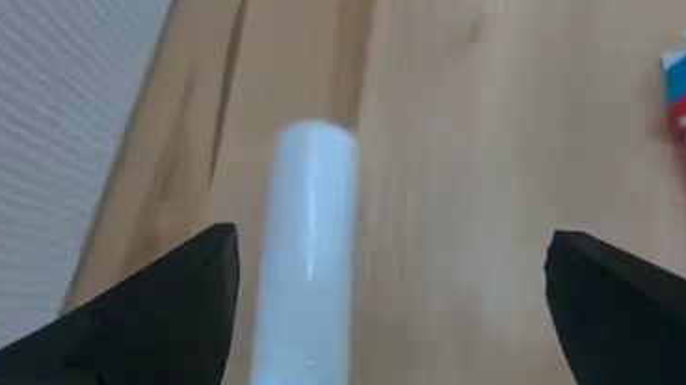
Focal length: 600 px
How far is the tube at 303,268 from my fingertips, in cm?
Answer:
8.0 centimeters
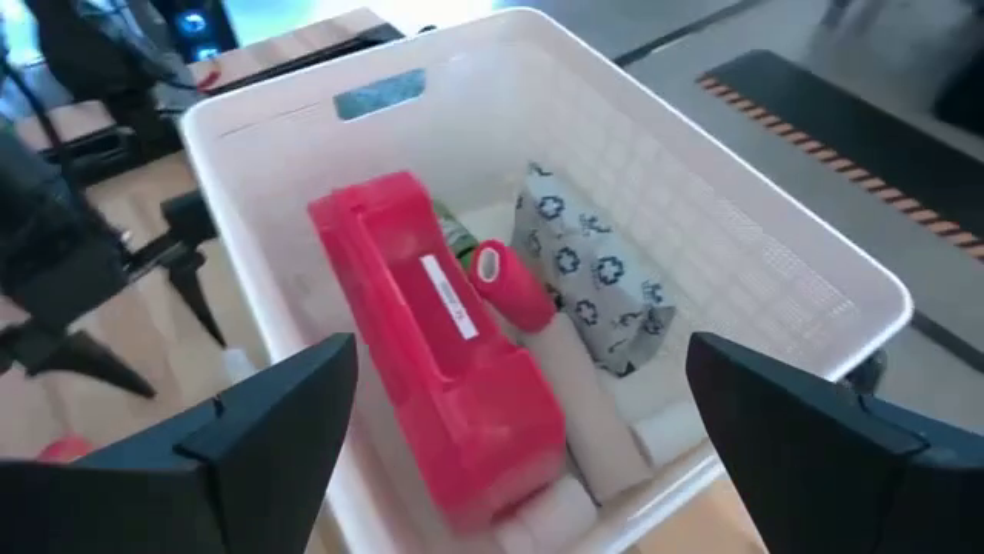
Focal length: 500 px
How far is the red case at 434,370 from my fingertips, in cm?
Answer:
17.4 centimeters
